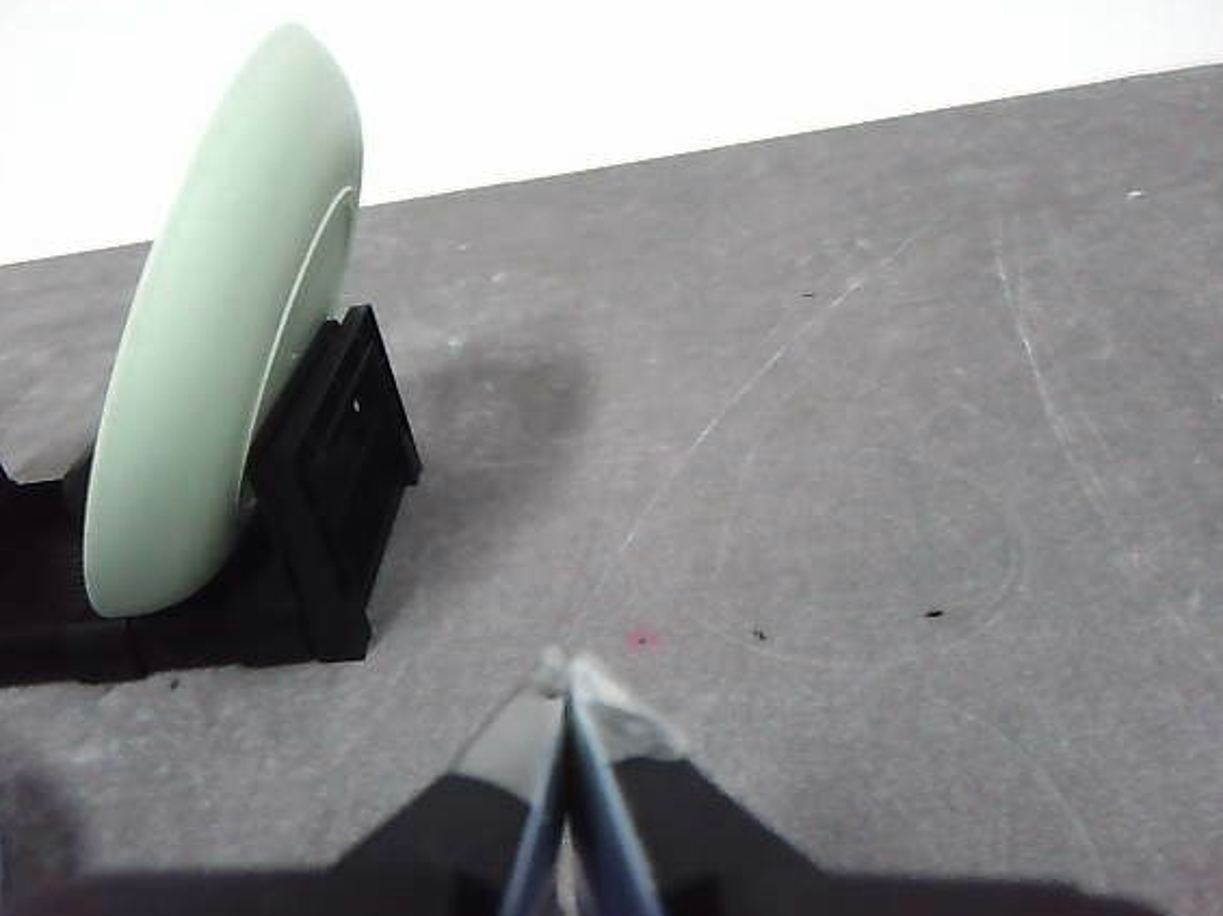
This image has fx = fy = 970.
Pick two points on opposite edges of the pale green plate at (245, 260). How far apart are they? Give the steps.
Real span ≈ 17.4 cm
Edges: (99, 610), (336, 67)
Apparent span = √((336 - 99)² + (610 - 67)²) = 592 px
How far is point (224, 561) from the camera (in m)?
0.309
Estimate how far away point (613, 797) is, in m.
0.091
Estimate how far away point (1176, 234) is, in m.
0.480
